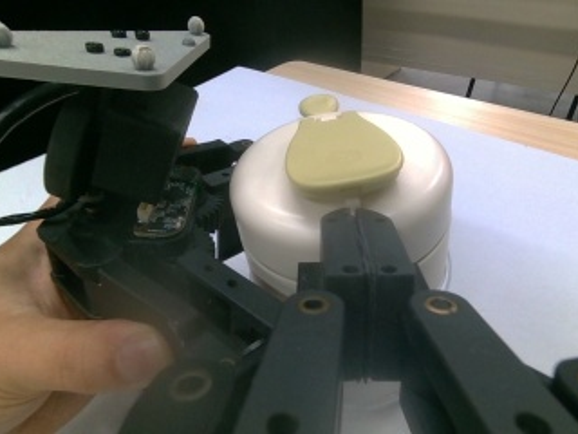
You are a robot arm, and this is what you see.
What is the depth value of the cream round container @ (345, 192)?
~3.8 in
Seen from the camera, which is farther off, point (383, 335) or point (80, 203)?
point (80, 203)
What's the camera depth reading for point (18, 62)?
~3.7 in
